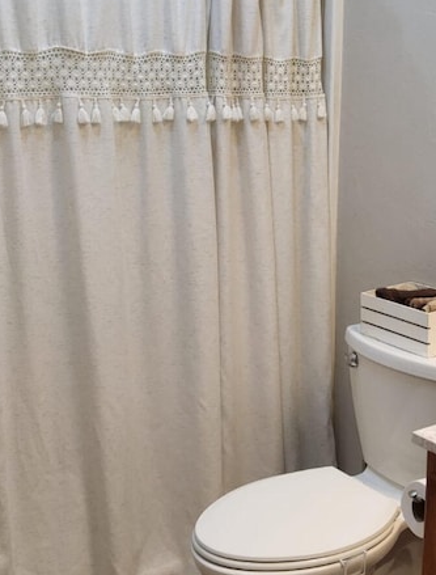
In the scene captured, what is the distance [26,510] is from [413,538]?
0.92 meters

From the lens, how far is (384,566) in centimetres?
201

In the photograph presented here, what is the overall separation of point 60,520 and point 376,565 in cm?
79

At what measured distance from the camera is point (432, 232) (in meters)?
2.06

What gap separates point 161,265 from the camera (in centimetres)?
217

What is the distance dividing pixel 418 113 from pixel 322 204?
38cm

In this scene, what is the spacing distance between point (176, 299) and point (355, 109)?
2.21 ft

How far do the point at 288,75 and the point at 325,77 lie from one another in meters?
0.12

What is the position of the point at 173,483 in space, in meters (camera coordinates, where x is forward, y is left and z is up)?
(2.28, 0.12, -0.52)

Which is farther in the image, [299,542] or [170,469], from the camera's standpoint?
[170,469]

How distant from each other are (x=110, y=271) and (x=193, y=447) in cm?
53

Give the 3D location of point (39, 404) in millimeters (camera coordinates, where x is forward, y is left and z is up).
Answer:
(2053, 421, -276)

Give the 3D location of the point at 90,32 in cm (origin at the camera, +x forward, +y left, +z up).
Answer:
(197, 28, 57)

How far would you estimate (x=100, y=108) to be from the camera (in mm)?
2010

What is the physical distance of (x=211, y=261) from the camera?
86.6 inches

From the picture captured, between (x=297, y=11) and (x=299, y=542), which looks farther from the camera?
(x=297, y=11)

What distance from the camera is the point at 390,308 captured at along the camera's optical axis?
78.1 inches

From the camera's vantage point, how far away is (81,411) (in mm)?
2117

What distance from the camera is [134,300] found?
2158 millimetres

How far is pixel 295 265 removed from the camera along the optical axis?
7.79 ft
